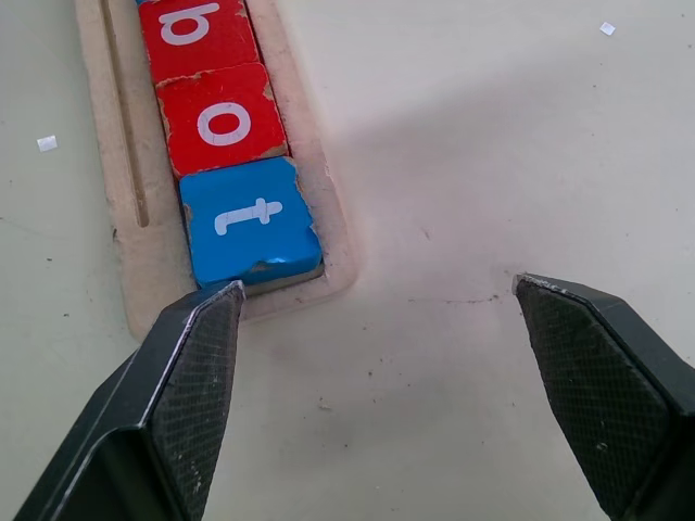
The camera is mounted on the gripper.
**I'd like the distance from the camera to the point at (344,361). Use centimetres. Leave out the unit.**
11.3

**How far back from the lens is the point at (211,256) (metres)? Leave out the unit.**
0.104

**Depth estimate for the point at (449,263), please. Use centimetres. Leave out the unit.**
12.2

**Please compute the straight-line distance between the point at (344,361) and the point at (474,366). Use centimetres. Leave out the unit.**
3.4

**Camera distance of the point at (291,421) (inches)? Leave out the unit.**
4.3

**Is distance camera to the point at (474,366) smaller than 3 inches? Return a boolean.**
False

